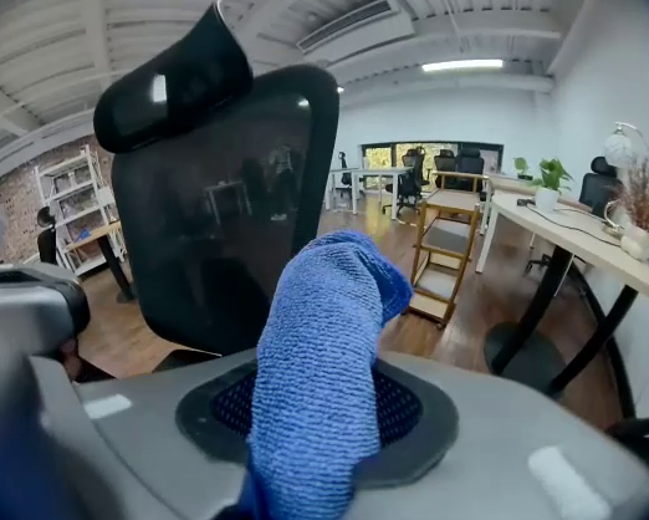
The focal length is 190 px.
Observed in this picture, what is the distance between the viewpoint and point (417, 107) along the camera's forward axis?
10.483 ft

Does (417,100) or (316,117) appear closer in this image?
(316,117)

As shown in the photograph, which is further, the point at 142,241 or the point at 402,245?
the point at 402,245

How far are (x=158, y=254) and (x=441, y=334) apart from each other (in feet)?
4.150

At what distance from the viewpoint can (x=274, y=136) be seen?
0.659ft

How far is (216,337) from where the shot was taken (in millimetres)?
325

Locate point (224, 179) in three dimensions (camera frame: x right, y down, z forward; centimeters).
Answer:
(-13.8, -11.1, 22.8)

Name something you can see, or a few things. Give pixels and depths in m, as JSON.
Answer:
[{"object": "blue cloth", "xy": [325, 302], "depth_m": 0.073}]

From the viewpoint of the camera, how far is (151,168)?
0.810 ft

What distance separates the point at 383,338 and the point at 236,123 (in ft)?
3.564

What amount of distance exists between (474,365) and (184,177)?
4.189 feet

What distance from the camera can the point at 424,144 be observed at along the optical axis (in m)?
3.579

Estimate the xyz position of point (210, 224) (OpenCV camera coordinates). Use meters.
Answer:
(-0.171, -0.053, 0.252)

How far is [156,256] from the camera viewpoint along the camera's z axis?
295 millimetres

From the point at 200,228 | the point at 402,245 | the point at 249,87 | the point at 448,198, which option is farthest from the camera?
the point at 402,245

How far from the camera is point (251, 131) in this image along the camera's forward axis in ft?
0.664

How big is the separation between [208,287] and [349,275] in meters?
0.295

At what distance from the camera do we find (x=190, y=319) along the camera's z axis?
32.4 centimetres
